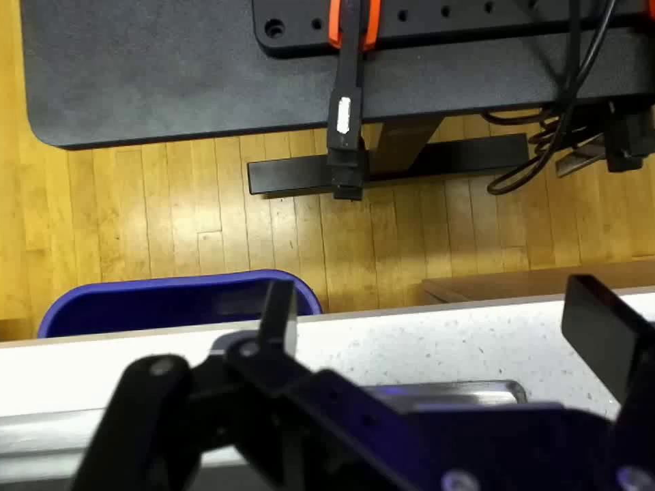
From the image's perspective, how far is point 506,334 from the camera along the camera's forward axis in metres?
0.289

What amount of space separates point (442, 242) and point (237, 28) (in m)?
0.908

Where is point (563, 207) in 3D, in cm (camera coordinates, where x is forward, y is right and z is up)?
(113.6, 54.4, 8.7)

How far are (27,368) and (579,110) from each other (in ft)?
1.343

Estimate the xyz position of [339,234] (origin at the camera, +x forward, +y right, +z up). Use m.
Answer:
(1.156, 0.028, 0.025)

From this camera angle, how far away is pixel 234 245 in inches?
45.89

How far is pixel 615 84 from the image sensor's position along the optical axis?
0.968 ft

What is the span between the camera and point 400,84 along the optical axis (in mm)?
300

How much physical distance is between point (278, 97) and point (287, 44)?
3.1 centimetres

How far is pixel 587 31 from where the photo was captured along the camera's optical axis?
0.294 meters

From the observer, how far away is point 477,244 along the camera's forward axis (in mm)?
1143

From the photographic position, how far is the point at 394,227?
3.777ft

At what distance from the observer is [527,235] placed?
1.138 meters

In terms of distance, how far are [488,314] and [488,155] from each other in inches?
34.07

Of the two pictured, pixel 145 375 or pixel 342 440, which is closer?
pixel 342 440

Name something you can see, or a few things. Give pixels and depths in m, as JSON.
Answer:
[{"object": "blue bin", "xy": [168, 282], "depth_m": 0.669}]

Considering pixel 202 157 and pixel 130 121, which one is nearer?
pixel 130 121

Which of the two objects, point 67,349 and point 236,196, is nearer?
point 67,349
